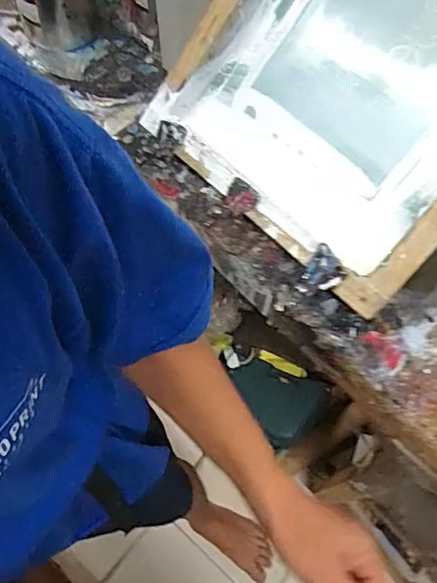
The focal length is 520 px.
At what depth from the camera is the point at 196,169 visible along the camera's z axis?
60.2cm

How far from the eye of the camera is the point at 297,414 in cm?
122.6

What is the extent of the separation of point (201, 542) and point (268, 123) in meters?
0.952

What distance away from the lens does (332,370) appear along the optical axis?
1.938 feet

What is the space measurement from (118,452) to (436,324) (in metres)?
0.372

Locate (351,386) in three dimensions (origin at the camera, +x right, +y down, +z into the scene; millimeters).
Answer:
(145, 104, 575)

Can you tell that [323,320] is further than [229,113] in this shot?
No

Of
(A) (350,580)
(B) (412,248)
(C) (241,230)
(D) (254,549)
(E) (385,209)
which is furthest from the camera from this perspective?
(D) (254,549)

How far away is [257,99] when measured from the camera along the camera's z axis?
0.602 metres

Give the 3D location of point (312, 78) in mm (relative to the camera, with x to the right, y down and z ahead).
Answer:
(109, -245, 587)

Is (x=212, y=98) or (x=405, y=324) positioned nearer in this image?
(x=405, y=324)

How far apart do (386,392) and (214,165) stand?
307mm

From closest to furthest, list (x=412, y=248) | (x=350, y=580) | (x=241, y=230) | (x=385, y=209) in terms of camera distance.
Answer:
(x=350, y=580)
(x=412, y=248)
(x=385, y=209)
(x=241, y=230)

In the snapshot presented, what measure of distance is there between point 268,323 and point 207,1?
2.626 ft

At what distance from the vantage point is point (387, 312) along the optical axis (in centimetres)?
57.5

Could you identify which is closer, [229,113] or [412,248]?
[412,248]

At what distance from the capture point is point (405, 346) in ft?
1.829

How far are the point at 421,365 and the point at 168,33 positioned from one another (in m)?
0.517

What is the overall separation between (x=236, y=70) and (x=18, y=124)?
16.76 inches

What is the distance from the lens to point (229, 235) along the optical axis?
60.8cm

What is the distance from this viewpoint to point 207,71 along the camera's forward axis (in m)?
0.614

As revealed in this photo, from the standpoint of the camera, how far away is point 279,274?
0.586 m

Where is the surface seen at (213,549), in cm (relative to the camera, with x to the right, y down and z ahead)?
(-1.1, 56.8, 116.3)
